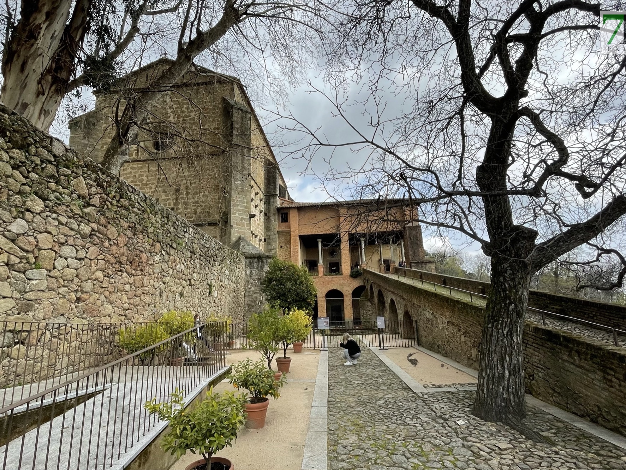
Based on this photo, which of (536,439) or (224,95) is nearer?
(536,439)

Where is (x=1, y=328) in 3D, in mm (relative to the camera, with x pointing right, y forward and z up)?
(-3831, 3728, -1148)

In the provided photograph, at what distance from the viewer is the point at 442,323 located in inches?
467

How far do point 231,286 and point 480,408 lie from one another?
1067 cm

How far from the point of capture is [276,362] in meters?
8.29

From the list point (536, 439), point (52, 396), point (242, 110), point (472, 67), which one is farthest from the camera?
point (242, 110)

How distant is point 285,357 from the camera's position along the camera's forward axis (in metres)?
8.37

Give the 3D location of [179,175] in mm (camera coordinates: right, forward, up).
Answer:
(-6790, 16102, 3016)

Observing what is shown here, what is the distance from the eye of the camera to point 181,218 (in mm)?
9305

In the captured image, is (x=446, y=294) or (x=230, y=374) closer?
(x=230, y=374)

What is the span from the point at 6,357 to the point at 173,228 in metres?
5.16

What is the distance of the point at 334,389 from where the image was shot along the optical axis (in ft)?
23.3

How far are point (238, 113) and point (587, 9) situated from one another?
14.1 metres

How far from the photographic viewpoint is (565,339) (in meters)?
6.30

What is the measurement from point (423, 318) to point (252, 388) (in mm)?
10915

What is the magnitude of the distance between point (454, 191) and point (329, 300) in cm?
2638

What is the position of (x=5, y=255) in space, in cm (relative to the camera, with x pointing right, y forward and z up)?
(-393, 388, -26)

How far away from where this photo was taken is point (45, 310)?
4.40 meters

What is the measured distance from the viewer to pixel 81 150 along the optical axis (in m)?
13.8

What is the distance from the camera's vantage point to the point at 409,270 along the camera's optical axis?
24.0 m

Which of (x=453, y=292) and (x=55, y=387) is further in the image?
(x=453, y=292)

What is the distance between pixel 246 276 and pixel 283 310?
250 centimetres

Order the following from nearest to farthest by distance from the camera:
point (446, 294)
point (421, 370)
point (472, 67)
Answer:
point (472, 67) → point (421, 370) → point (446, 294)
